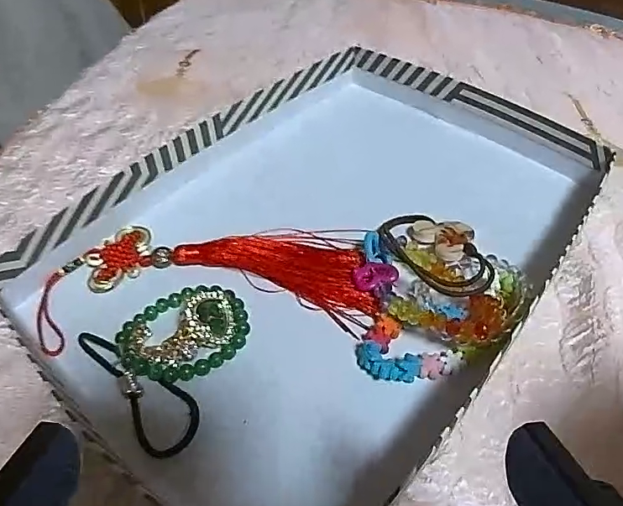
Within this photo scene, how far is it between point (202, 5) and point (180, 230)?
44.9cm

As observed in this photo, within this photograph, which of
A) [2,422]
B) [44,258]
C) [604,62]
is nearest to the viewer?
[2,422]

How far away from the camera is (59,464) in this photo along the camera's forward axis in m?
0.09

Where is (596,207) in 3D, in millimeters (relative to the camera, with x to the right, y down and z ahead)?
(198, -33, 320)

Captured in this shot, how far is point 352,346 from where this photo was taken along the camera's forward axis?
24.6 centimetres

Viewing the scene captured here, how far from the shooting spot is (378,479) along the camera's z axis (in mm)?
200

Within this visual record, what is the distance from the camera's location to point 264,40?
517 mm

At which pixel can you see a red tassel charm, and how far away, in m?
(269, 261), 0.284 m

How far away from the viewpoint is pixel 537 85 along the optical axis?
0.45m

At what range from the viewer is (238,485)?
198 mm

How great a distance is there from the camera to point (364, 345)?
0.801ft

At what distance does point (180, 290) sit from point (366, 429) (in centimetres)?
12.3

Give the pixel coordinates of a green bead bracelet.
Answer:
[185, 332]

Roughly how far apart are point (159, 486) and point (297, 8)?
0.56m

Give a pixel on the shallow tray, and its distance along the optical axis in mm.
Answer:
(93, 211), 285 mm

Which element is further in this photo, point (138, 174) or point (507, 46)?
point (507, 46)

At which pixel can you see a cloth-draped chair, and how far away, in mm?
[26, 9], 754 mm

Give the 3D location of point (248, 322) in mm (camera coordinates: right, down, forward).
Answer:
(-31, 35, 256)

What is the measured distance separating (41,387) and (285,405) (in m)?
0.13

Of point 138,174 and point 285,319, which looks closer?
point 285,319

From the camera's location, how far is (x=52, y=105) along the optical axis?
0.44m

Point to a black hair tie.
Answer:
(160, 429)
